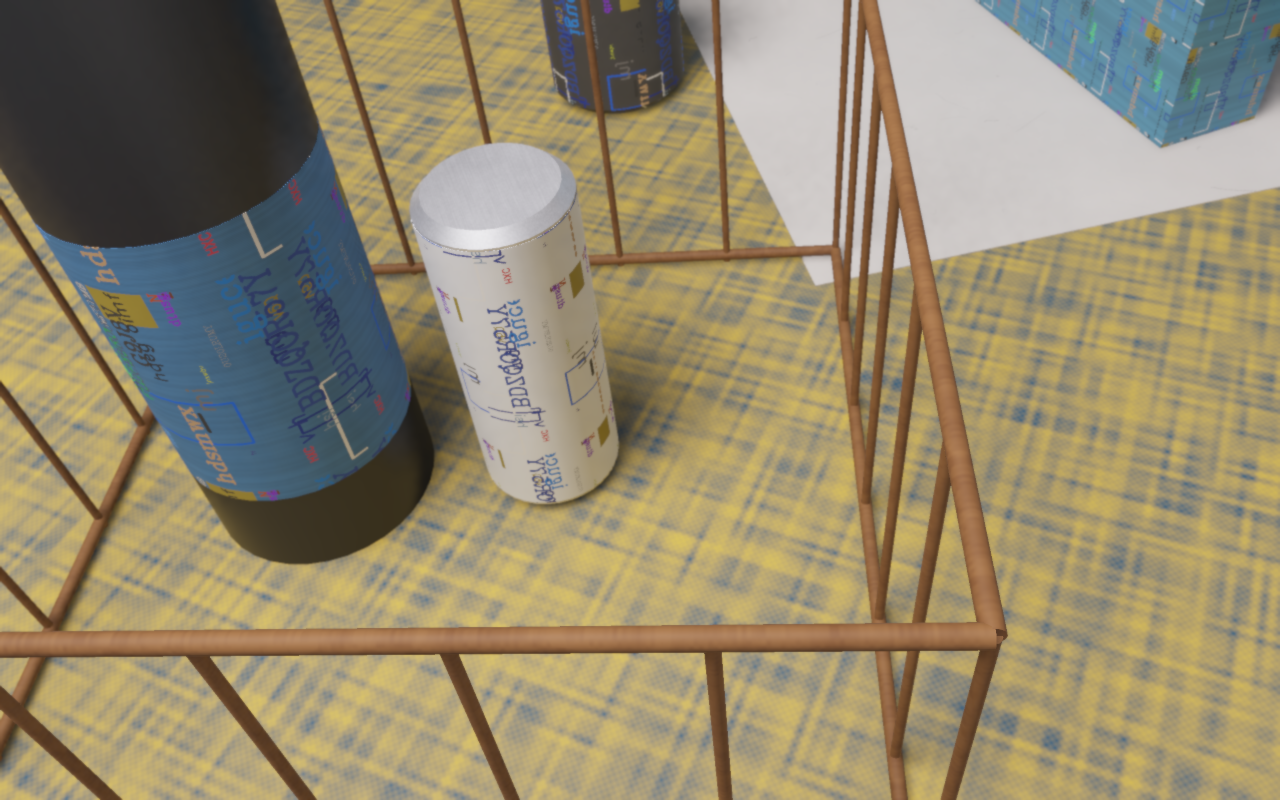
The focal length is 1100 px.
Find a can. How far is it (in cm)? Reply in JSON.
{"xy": [520, 316], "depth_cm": 35.0}
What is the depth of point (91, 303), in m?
0.331
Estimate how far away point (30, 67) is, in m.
0.263
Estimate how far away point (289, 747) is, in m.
0.368
